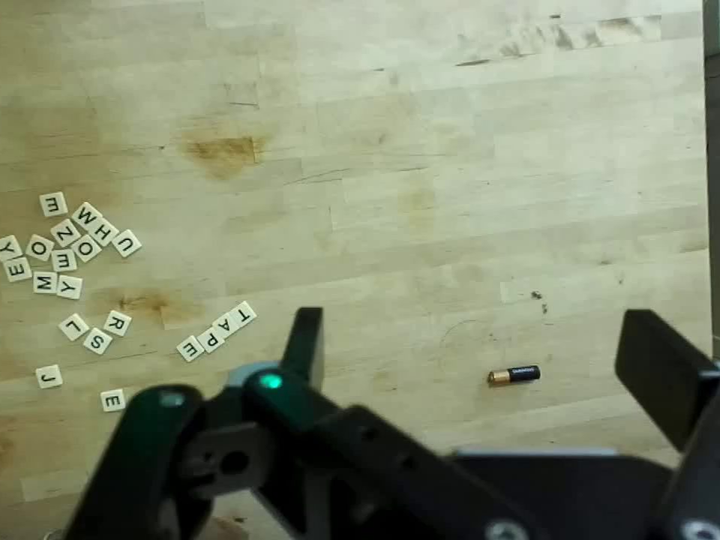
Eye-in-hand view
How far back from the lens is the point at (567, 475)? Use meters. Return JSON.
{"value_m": 0.090}
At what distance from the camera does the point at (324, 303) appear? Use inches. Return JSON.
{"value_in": 20.6}
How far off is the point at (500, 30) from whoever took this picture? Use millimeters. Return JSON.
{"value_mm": 508}
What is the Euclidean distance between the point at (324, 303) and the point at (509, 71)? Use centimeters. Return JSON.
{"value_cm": 27.9}
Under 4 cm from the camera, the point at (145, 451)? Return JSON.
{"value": false}
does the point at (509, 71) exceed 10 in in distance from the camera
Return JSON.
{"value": true}
